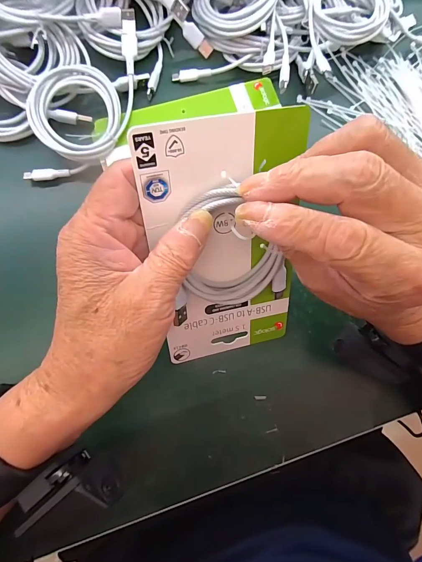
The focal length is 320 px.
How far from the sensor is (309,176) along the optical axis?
14.0 cm

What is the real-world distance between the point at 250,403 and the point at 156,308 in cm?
17.2

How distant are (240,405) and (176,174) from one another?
208 millimetres

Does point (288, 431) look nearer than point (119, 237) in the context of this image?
No

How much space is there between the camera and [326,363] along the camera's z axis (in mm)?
300

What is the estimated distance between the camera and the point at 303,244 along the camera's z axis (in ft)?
0.459

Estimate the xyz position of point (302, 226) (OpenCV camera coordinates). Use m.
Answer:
(0.039, -0.023, 0.138)

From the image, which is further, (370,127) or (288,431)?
(288,431)

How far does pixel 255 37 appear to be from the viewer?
0.311 metres

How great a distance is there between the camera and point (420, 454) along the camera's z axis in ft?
3.741

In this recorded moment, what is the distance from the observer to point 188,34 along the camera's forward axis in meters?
0.312

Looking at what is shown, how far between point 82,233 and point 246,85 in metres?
0.249

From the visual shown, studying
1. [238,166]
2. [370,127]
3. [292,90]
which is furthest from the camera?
[292,90]

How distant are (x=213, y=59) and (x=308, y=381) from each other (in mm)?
334

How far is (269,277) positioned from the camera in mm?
223

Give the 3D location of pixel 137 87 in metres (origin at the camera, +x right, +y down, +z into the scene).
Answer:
(-0.071, -0.188, 0.312)

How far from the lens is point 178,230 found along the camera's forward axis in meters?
0.179

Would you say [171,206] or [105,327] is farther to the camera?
[171,206]

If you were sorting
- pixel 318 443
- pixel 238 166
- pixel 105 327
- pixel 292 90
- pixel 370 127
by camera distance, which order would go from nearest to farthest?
pixel 370 127 → pixel 105 327 → pixel 238 166 → pixel 318 443 → pixel 292 90

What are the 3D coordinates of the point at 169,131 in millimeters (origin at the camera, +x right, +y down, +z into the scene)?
(-21, -75, 161)

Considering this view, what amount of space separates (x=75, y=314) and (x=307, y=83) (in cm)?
32.4

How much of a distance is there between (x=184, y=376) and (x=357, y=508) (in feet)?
0.852

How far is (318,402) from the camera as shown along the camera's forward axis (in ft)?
0.967
